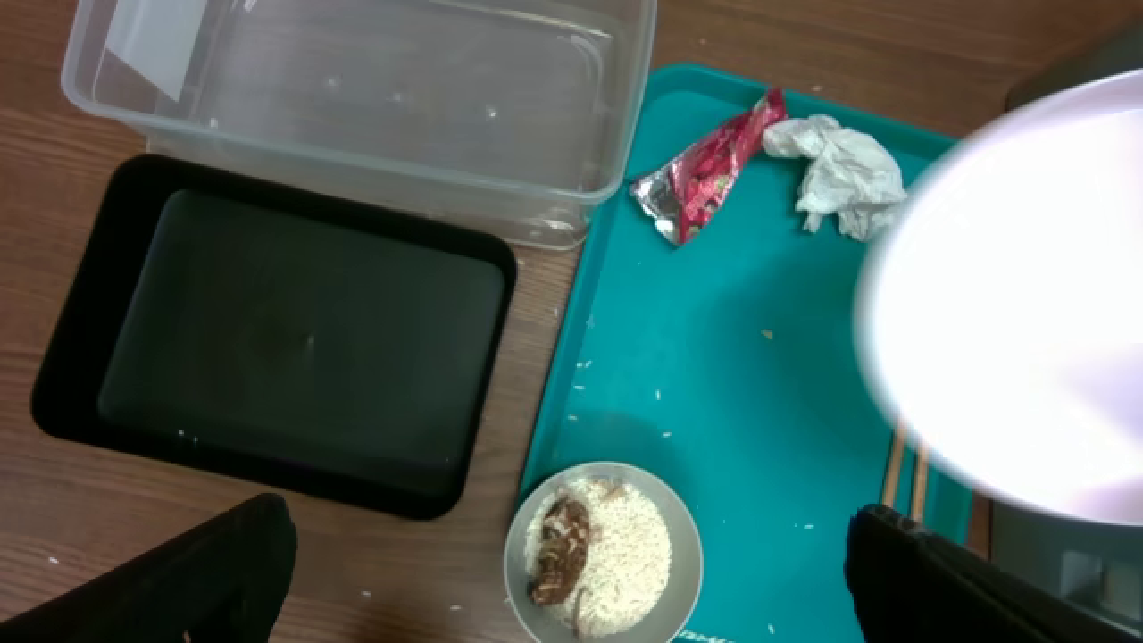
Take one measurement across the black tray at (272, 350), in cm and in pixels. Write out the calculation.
True size ≈ 26.5 cm
Edge pixels: (72, 288), (486, 385)
Size in pixels = sqrt((486 - 72)^2 + (385 - 288)^2) = 425 px
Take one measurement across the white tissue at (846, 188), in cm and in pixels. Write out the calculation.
True size ≈ 9.4 cm
Edge pixels: (811, 119), (870, 235)
Size in pixels = sqrt((870 - 811)^2 + (235 - 119)^2) = 130 px
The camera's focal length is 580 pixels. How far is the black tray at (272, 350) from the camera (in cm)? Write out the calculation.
Distance from the camera = focal length * true size / size in pixels = 580 * 26.5 / 425 = 36.2 cm
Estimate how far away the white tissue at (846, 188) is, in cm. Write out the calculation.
Distance from the camera = focal length * true size / size in pixels = 580 * 9.4 / 130 = 41.9 cm
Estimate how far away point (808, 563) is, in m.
0.398
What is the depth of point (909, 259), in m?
0.276
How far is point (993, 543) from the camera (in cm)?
40.8
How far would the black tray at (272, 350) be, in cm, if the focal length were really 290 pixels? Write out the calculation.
Distance from the camera = focal length * true size / size in pixels = 290 * 26.5 / 425 = 18.1 cm
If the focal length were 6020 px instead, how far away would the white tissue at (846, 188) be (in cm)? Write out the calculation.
Distance from the camera = focal length * true size / size in pixels = 6020 * 9.4 / 130 = 435.3 cm
